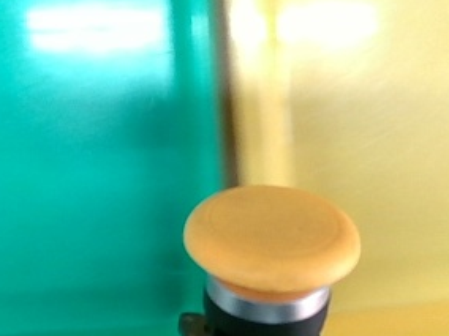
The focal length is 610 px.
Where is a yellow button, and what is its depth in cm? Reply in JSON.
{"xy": [275, 243], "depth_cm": 13.4}
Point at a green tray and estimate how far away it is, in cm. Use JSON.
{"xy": [5, 145], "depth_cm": 29.3}
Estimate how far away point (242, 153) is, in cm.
29.1
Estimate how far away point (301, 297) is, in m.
0.131
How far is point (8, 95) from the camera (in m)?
0.289
